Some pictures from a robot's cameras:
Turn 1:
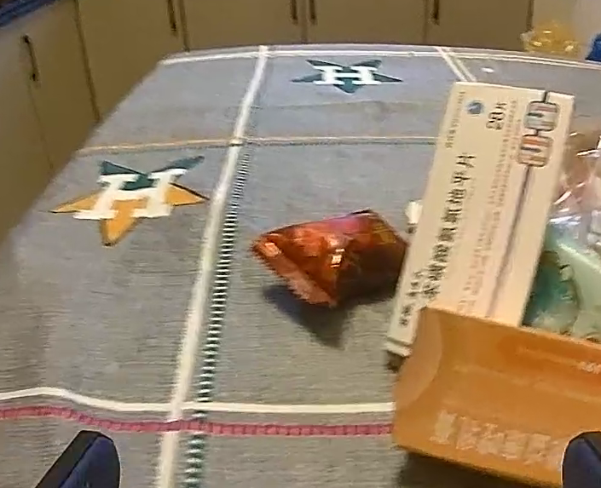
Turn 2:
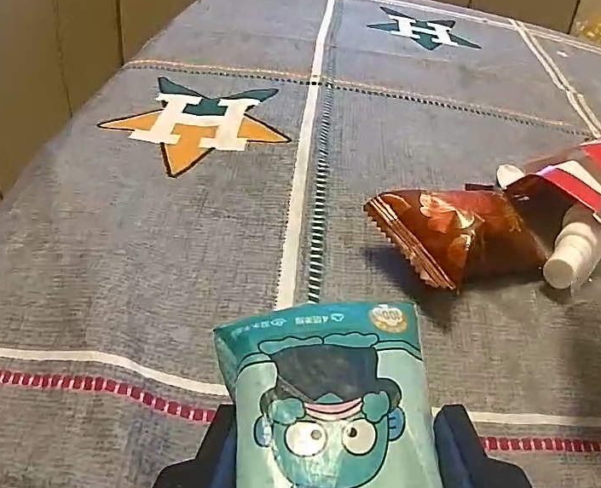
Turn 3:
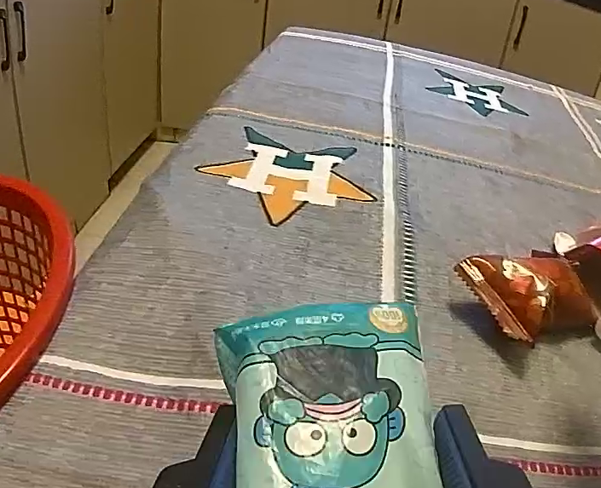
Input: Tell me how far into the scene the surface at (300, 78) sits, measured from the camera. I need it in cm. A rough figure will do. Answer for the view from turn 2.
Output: 33 cm
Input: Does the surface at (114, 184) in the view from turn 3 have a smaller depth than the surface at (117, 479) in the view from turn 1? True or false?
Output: false
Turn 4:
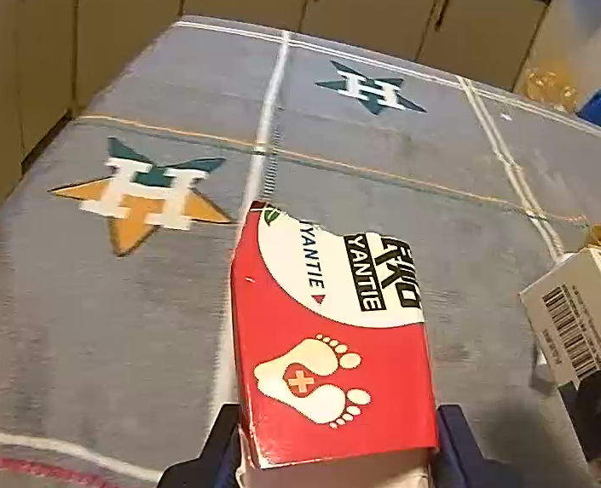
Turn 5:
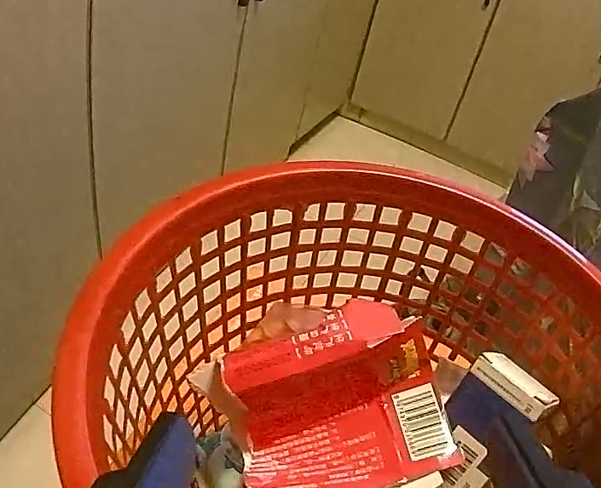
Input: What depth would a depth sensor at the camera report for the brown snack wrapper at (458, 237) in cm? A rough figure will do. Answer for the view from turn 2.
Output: 18 cm
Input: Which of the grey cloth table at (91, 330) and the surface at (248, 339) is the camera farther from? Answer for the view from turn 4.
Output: the grey cloth table at (91, 330)
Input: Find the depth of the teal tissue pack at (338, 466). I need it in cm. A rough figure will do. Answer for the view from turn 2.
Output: 10 cm
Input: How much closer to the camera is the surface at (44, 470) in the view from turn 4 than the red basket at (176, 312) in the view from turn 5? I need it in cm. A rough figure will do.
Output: 4 cm
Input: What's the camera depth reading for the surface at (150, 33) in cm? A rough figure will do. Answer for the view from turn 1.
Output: 150 cm
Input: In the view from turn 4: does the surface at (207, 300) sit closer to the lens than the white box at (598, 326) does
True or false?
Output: false
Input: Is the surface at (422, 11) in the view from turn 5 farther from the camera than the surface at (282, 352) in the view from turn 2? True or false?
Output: true
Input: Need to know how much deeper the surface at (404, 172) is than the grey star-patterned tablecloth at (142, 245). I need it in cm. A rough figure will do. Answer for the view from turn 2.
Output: 6 cm
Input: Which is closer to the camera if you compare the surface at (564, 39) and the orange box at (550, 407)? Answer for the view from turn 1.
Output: the orange box at (550, 407)
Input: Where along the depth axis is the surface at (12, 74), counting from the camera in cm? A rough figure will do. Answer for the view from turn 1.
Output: 115 cm
